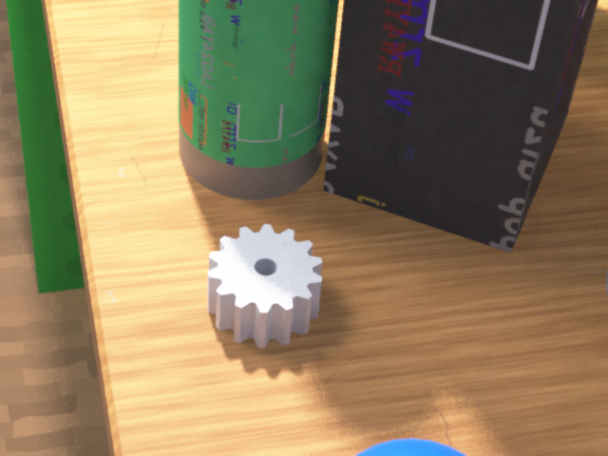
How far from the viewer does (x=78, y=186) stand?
474 mm

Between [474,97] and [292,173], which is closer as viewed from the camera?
[474,97]

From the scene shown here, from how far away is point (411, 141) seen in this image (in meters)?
0.448

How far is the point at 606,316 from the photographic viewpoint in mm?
451

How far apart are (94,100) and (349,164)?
0.096 m

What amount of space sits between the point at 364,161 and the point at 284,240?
0.133 ft

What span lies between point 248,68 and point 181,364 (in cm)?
8.9

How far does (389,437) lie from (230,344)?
0.055 meters

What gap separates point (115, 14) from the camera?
0.531 m

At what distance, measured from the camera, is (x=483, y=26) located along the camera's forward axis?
0.407m

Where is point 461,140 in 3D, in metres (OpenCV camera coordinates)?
(0.047, -0.026, 0.440)

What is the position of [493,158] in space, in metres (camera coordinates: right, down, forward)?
(0.057, -0.021, 0.440)

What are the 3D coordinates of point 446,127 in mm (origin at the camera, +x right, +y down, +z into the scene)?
(42, -30, 439)

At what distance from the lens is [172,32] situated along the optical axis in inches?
20.74

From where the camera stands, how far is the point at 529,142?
430 mm

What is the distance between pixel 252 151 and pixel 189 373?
7.5cm

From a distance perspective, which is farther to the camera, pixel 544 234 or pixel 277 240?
pixel 544 234

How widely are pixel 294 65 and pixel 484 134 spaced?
6.0 centimetres

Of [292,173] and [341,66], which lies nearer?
[341,66]

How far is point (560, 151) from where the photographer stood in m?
0.499

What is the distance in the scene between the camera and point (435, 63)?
1.387 feet
